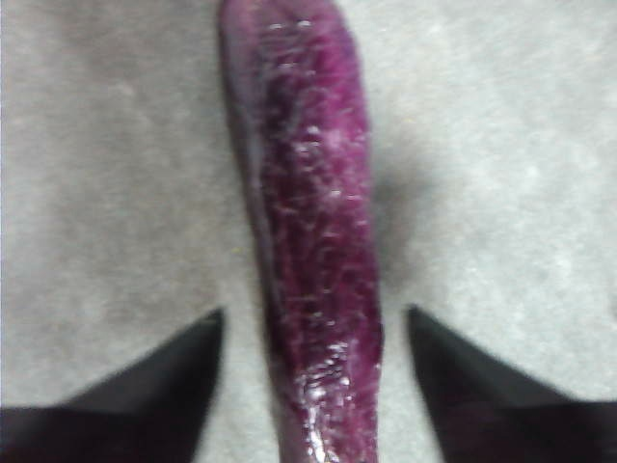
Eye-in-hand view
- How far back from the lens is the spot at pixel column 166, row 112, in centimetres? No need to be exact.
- 15 centimetres
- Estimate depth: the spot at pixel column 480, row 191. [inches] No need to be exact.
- 7 inches
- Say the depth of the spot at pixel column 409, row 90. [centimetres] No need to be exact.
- 16 centimetres
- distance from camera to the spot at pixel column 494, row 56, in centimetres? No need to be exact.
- 17 centimetres
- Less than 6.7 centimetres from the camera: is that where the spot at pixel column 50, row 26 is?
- no
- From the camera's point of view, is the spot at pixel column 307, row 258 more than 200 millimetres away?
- no
